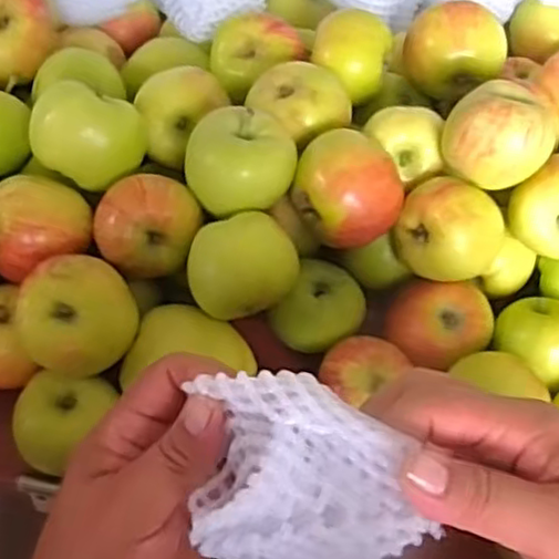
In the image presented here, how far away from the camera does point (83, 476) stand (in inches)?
10.93

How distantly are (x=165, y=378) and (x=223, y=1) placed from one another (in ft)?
1.07

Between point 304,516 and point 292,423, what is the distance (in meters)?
0.04

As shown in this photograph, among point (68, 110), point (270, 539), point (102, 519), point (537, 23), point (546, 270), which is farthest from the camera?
point (537, 23)

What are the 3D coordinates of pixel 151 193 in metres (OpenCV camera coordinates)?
(-0.072, -0.048, 0.416)

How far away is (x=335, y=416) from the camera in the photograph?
260 mm

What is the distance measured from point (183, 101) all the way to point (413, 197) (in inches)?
6.00

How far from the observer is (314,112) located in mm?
457

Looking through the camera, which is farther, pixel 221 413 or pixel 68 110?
pixel 68 110

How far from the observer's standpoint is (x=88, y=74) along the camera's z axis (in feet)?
1.56

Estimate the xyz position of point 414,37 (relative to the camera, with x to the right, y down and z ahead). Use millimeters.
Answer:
(92, -165, 516)

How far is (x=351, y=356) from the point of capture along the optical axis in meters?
0.43

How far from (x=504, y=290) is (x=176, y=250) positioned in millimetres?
212

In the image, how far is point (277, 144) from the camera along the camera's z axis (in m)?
0.42

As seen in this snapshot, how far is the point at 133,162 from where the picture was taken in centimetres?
44.8

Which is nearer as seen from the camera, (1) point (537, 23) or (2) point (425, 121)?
(2) point (425, 121)

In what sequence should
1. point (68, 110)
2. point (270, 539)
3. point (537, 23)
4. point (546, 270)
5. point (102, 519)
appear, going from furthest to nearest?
1. point (537, 23)
2. point (546, 270)
3. point (68, 110)
4. point (102, 519)
5. point (270, 539)

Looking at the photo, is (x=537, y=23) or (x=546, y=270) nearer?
(x=546, y=270)

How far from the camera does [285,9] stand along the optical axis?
58.2 cm

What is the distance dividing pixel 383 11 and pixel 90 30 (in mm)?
217

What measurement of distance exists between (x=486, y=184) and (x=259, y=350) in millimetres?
168

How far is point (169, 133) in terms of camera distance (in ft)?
1.52

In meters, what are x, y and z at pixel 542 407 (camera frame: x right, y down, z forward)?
(0.094, 0.046, 0.267)
